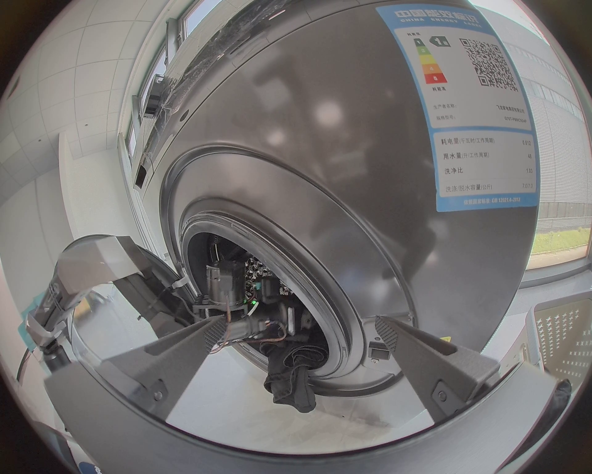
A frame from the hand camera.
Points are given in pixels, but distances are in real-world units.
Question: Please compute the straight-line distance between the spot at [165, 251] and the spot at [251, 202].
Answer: 0.355 m

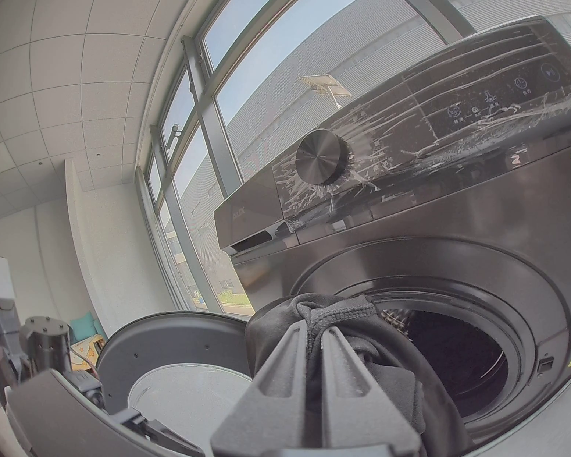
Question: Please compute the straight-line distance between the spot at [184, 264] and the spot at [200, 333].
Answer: 2.876 m

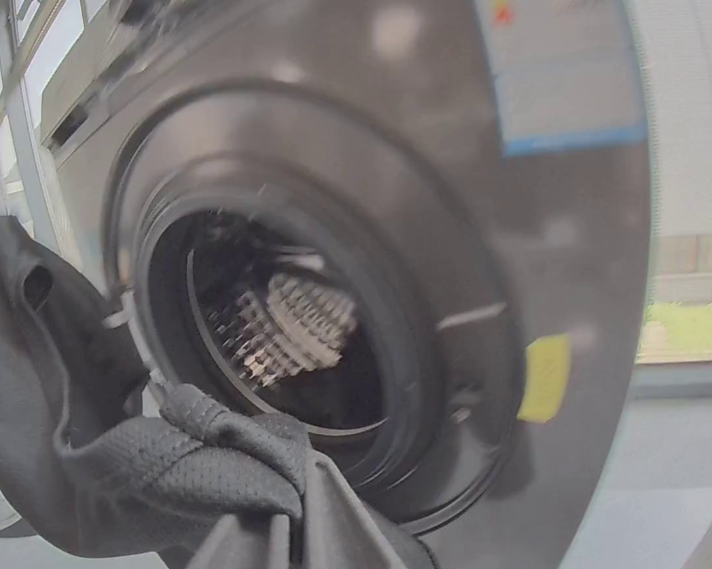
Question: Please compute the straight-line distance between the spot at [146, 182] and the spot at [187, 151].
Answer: 0.070 m

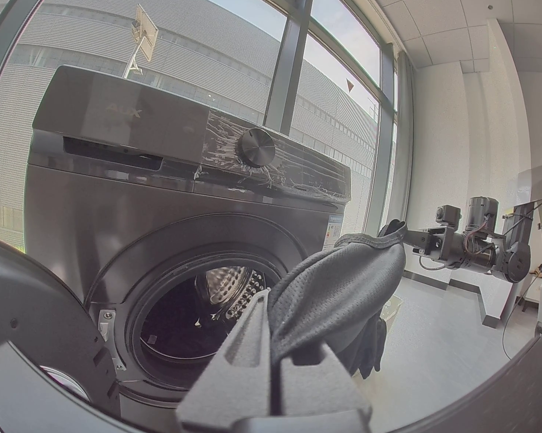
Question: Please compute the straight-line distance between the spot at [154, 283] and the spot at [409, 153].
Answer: 2.493 m

